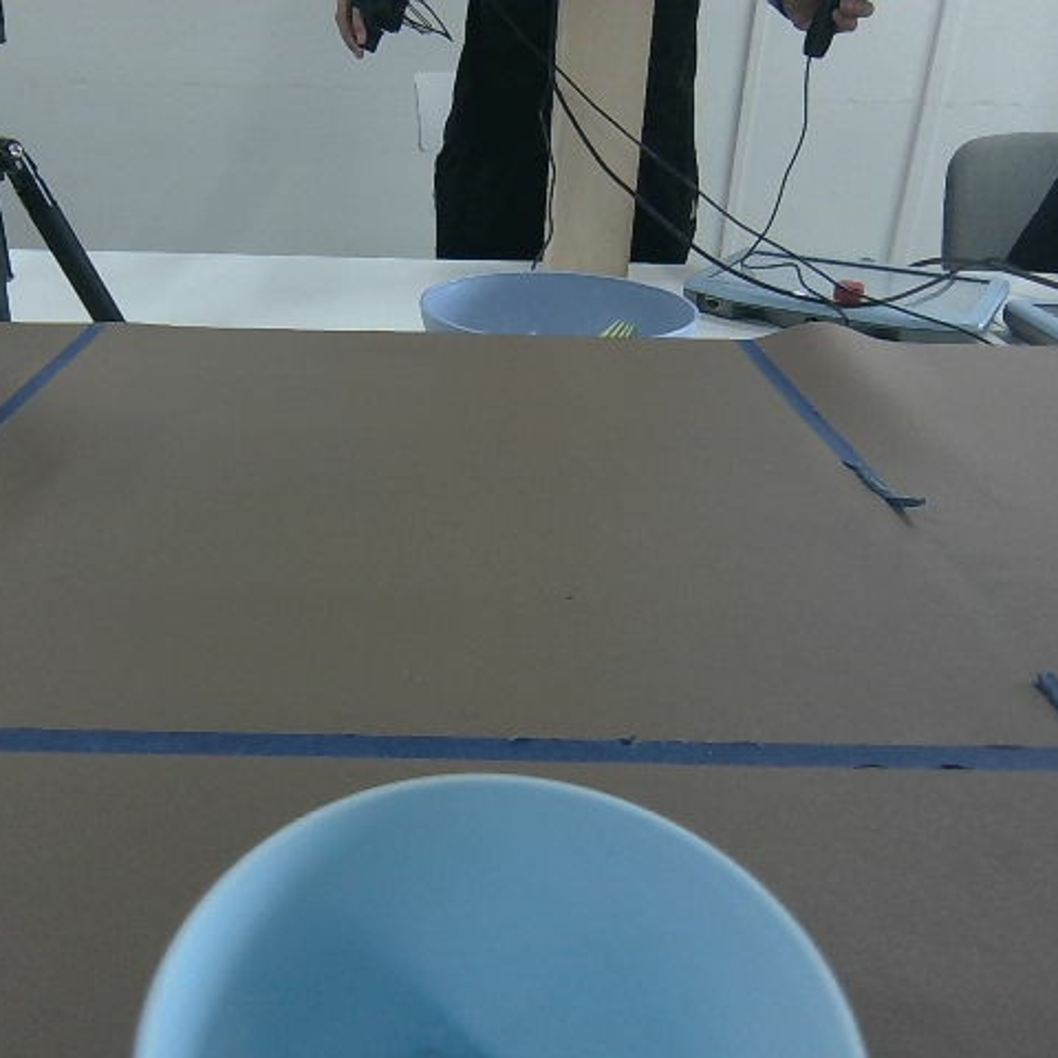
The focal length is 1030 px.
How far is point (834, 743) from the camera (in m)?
0.290
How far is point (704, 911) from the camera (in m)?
0.129
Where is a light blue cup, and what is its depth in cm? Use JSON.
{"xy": [450, 915], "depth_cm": 14.2}
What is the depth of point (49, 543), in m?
0.382
